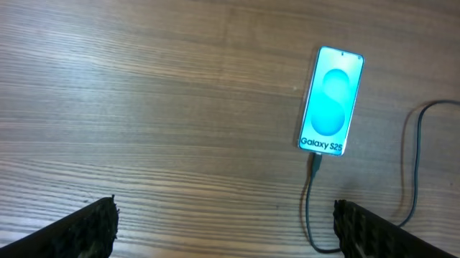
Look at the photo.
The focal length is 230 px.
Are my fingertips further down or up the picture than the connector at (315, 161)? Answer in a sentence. The fingertips are further down in the picture.
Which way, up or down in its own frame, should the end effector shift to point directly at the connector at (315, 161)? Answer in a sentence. Go down.
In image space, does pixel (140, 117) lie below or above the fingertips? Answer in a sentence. Pixel (140, 117) appears above the fingertips in the photo.
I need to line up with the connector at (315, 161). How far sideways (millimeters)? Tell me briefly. About 122 mm right.
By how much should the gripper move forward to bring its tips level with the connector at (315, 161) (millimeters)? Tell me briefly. 211 mm ahead.
